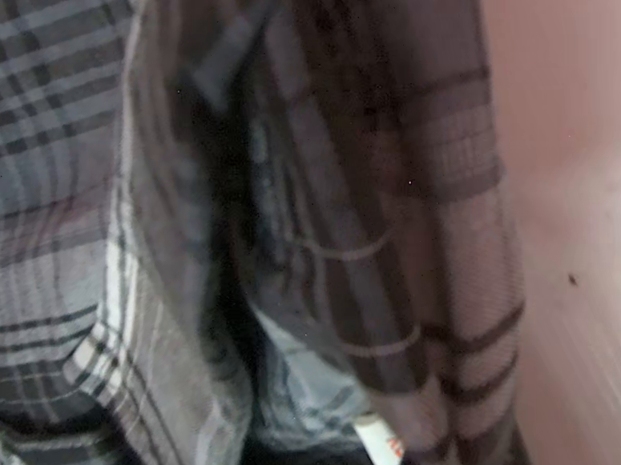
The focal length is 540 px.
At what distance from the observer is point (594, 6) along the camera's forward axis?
0.103m

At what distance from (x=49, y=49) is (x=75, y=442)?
0.107 metres

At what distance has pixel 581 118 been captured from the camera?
0.373ft

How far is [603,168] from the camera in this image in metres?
0.115

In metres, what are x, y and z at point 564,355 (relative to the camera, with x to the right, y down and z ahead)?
(0.067, 0.031, 0.137)

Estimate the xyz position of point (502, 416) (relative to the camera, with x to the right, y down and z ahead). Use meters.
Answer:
(0.028, 0.024, 0.077)

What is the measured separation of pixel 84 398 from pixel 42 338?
0.022m

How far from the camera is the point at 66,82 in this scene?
17.0 cm

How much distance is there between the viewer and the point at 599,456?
0.465 ft

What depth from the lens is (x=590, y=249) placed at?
124 mm

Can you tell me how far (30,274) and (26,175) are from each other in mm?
28

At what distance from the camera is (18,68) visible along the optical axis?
178mm

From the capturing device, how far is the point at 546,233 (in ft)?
0.422

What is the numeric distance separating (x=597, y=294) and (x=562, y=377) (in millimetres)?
25

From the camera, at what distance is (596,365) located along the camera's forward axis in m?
0.133

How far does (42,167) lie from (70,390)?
6.2cm

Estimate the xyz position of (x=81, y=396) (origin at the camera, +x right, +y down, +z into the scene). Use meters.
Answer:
(-0.061, 0.042, 0.190)
